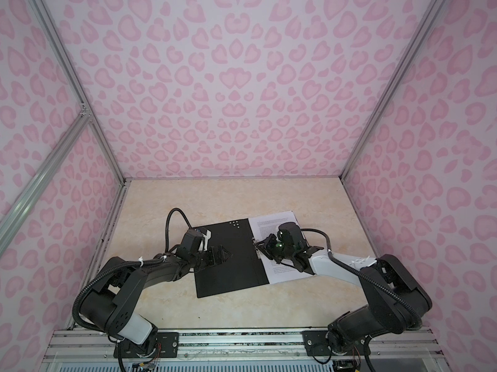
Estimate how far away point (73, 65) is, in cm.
84.0
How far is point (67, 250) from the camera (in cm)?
85.0
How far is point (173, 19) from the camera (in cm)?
75.8
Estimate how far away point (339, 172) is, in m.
1.257
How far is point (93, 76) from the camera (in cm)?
87.3
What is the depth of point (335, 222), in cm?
106.0
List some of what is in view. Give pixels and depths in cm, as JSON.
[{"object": "aluminium base rail", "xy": [68, 347], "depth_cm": 76.3}]
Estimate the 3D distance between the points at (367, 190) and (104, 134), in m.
1.251
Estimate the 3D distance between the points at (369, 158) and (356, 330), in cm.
79.0
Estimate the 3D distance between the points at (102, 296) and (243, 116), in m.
0.845
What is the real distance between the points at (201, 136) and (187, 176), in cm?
26.8
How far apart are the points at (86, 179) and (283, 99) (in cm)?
88.5
